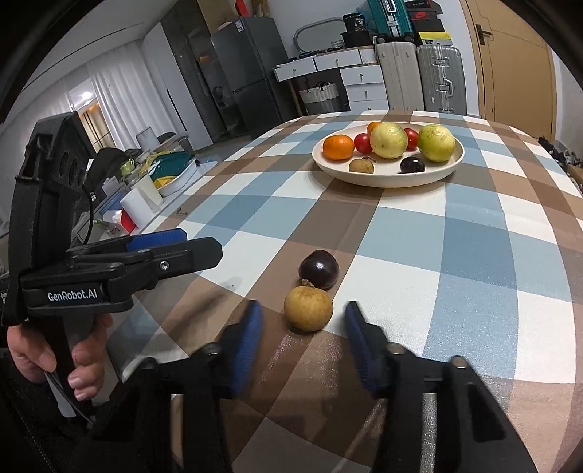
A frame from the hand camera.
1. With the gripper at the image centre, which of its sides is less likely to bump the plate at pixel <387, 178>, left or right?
left
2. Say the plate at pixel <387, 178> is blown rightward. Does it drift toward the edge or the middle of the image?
the edge
